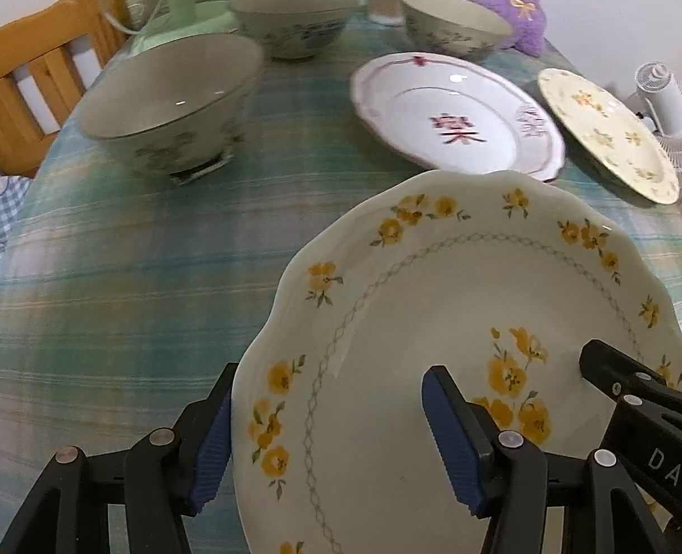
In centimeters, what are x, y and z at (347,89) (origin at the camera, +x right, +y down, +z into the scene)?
(0.6, -16.7, 27.6)

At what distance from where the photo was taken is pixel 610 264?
0.424ft

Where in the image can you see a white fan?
(679, 123)

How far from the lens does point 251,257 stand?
0.193 metres

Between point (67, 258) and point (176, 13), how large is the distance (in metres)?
0.335

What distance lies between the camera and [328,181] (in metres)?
0.223

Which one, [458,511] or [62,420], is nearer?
[458,511]

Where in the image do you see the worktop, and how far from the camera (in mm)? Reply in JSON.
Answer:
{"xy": [135, 280], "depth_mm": 181}

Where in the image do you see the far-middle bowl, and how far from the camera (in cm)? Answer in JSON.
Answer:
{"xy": [291, 17], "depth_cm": 22.4}

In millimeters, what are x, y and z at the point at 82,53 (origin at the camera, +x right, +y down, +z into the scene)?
(-458, -401, 386)

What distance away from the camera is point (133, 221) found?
0.199 meters

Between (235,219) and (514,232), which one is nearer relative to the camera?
(514,232)

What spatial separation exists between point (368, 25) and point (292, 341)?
43.0 centimetres

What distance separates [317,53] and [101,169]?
24.2cm

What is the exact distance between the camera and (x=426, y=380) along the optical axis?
11.2 centimetres

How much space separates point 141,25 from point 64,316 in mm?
515

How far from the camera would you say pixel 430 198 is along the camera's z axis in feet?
0.424

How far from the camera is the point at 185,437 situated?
0.235 feet

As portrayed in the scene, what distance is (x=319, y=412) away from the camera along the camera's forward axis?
110mm

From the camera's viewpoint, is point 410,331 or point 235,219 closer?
point 410,331
